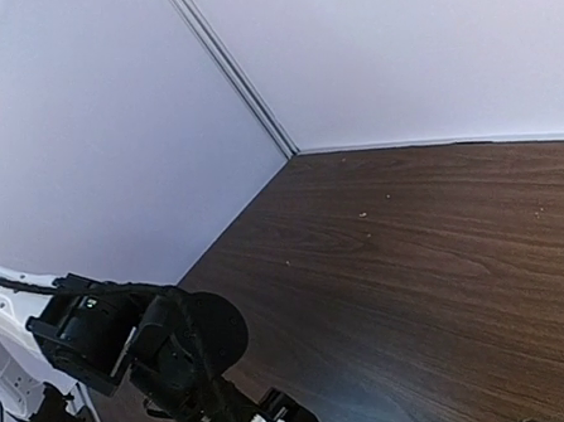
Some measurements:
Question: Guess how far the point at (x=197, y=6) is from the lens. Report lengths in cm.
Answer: 89.8

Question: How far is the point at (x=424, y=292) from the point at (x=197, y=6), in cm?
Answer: 79.8

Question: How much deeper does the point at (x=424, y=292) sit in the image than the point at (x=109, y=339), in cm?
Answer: 16.0

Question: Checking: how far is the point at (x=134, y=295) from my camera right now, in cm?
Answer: 33.5

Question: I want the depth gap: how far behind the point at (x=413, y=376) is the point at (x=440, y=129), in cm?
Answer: 30.7

